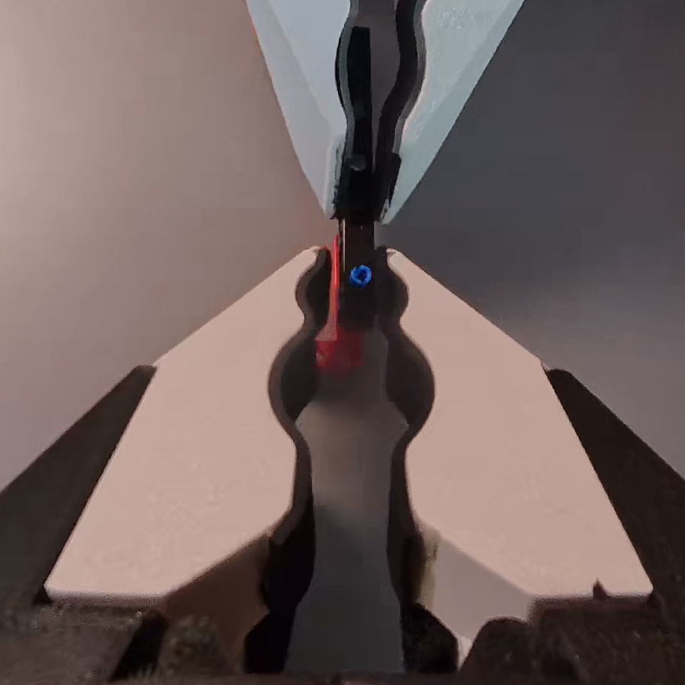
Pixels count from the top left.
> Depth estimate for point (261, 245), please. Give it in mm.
169
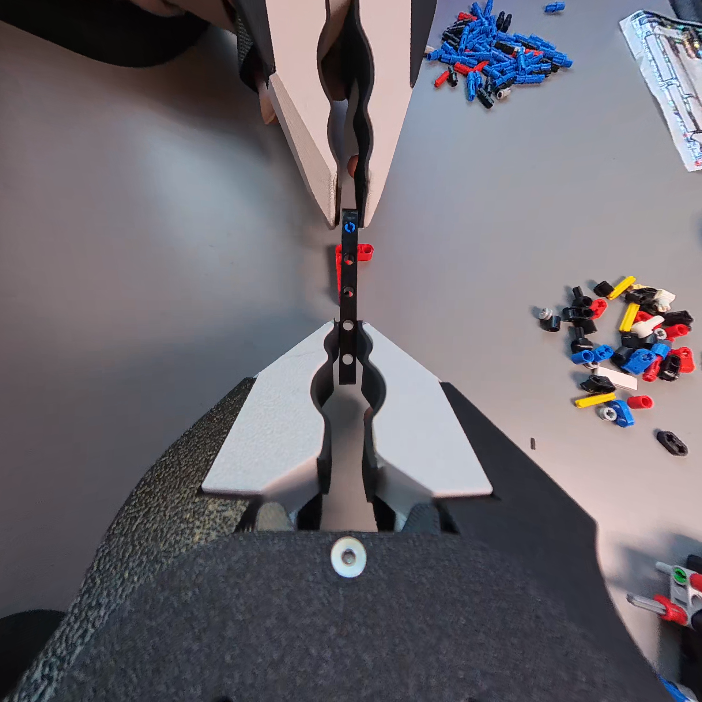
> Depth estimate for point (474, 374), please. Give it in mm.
174
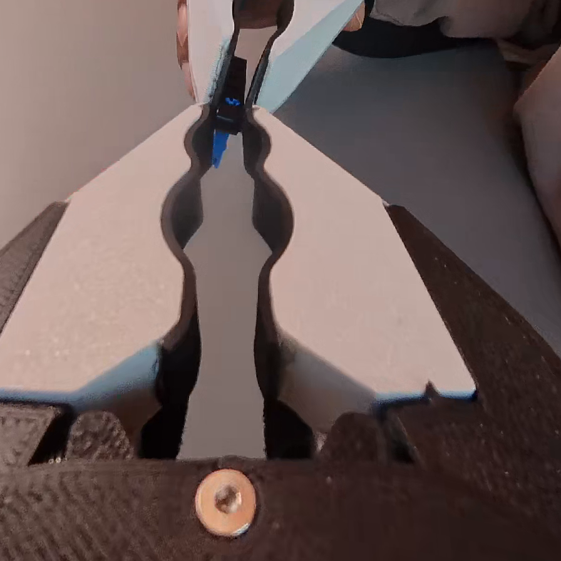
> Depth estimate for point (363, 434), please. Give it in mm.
67
